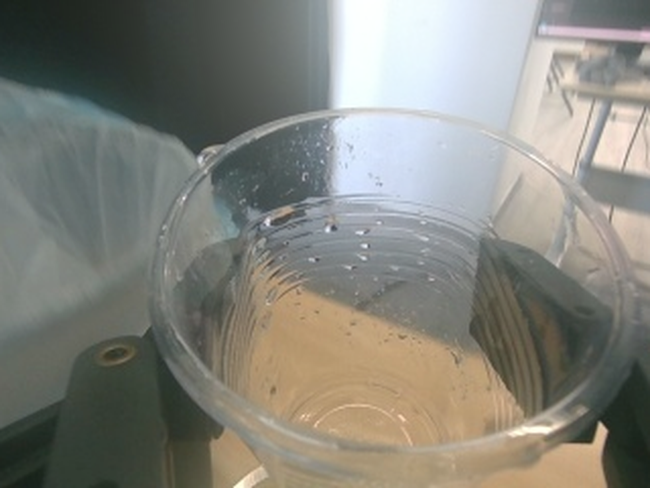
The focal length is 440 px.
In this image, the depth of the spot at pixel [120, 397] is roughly 0.2 feet.
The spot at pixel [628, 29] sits 4.5 feet from the camera.
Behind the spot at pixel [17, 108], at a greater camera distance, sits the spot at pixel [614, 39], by 3.6 feet.
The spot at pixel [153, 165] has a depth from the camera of 0.9 feet.
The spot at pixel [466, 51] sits 5.1 feet from the camera.
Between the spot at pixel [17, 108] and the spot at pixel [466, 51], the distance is 5.1 feet.
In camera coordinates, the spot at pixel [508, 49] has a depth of 4.9 feet.
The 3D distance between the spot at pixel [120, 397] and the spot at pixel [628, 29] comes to 5.8 feet.
